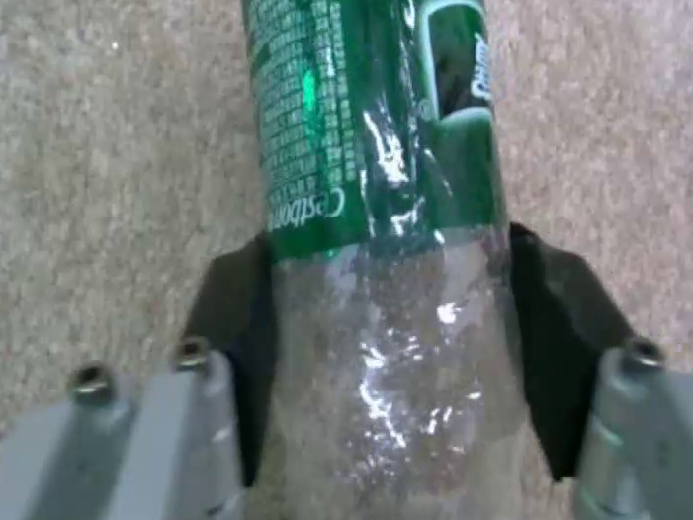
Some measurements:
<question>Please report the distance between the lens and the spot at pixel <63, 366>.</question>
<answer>12.4cm</answer>
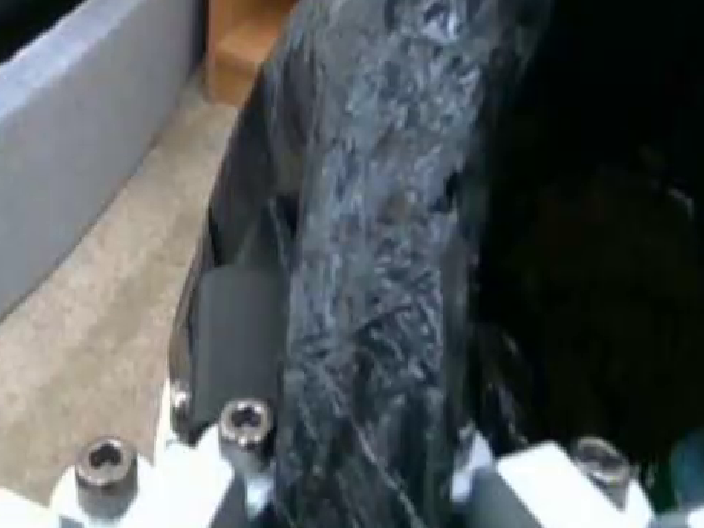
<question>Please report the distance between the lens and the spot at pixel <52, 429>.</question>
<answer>60.0cm</answer>
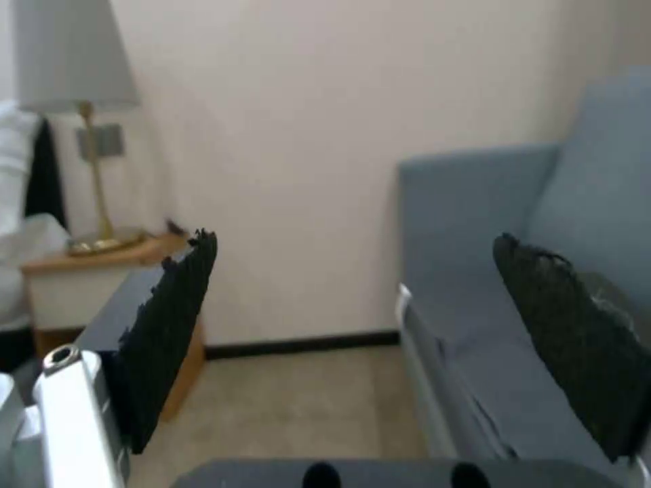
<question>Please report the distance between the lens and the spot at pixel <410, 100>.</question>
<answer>121.8cm</answer>
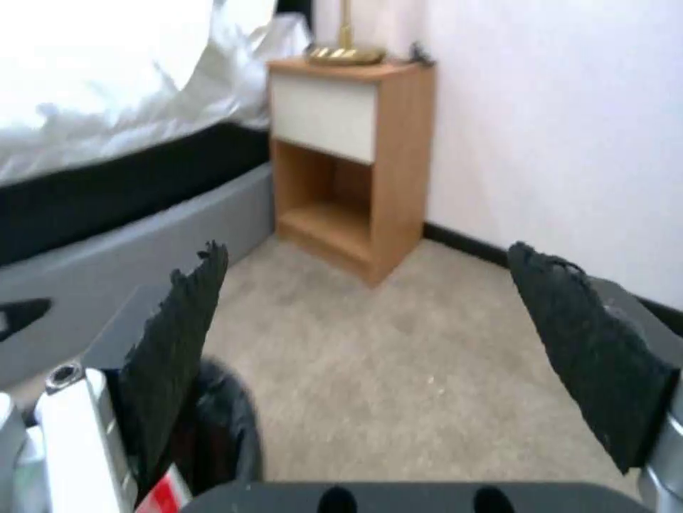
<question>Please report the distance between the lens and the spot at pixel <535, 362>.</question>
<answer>77.5cm</answer>
